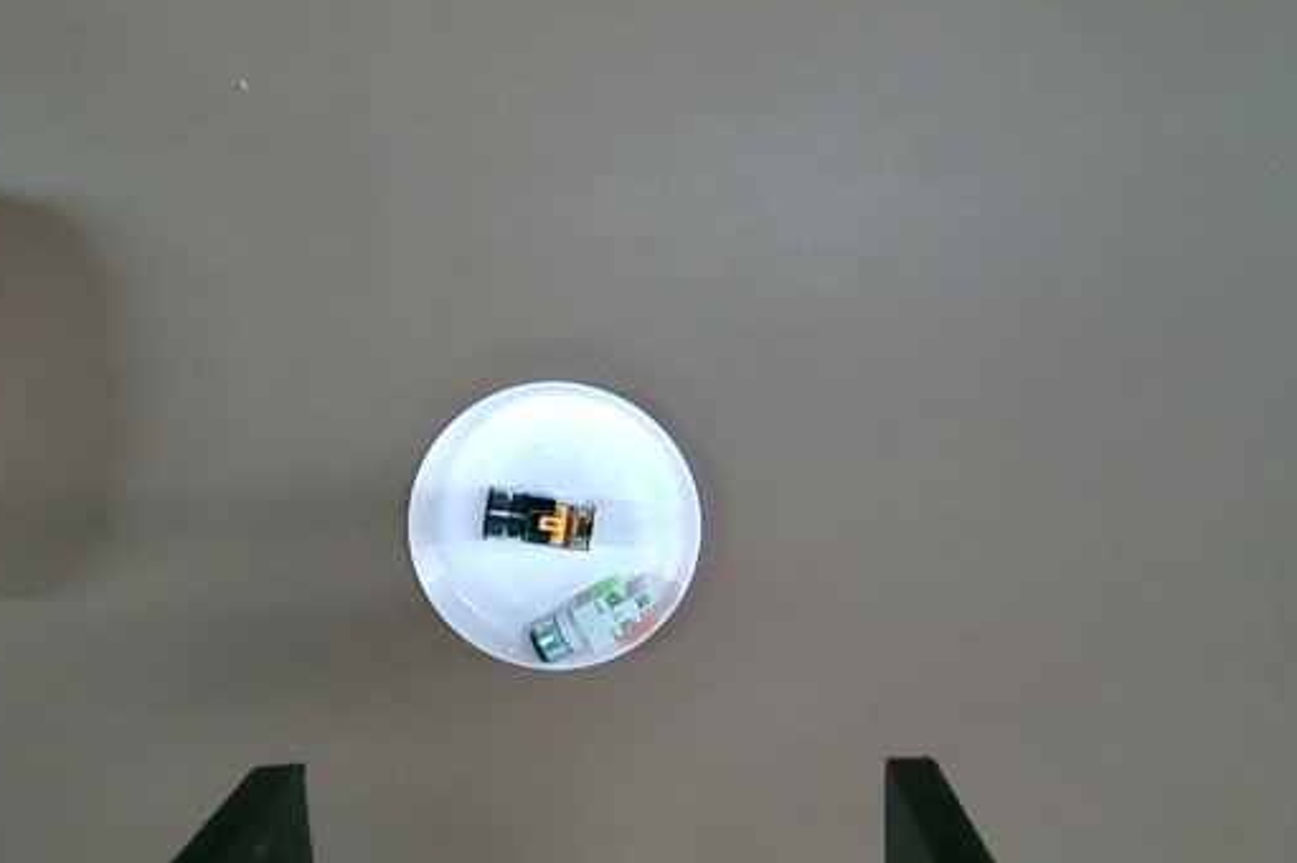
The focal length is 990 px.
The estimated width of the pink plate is 184mm.
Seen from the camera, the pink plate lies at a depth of 638mm.
